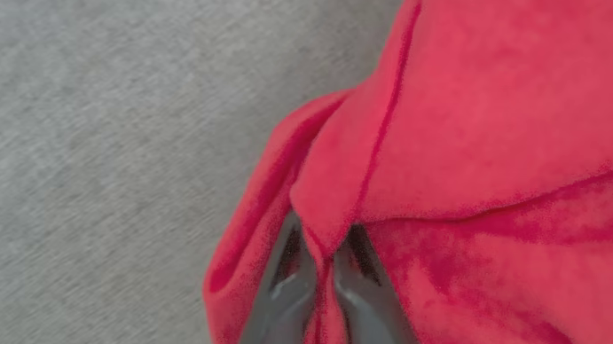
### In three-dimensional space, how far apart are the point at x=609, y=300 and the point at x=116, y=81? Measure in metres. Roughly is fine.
That's roughly 0.14m.

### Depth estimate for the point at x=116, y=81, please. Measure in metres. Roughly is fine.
I'd say 0.13m.

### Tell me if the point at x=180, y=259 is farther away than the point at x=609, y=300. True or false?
true

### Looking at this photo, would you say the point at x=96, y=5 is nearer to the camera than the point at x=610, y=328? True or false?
false

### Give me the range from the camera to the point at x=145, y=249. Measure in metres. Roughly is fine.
Roughly 0.13m.

